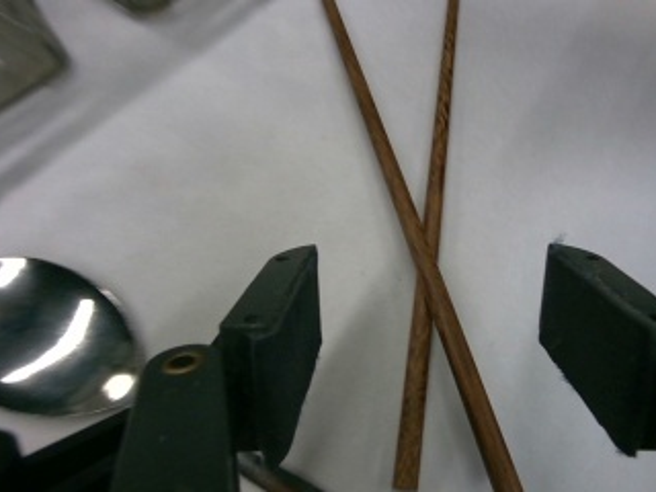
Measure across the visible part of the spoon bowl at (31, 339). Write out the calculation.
Real size ≈ 4.0 cm
Edges: (52, 263), (52, 415)
Size in the image = 415 − 263 = 152 px
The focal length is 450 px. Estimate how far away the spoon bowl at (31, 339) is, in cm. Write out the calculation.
Depth = focal length × real size ÷ size in the image = 450 × 4.0 ÷ 152 = 11.8 cm
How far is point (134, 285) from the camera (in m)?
0.13
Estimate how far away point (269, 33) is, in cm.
18.3
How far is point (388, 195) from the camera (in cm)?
15.9
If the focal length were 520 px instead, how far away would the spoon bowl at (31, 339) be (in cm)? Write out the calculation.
Depth = focal length × real size ÷ size in the image = 520 × 4.0 ÷ 152 = 13.7 cm
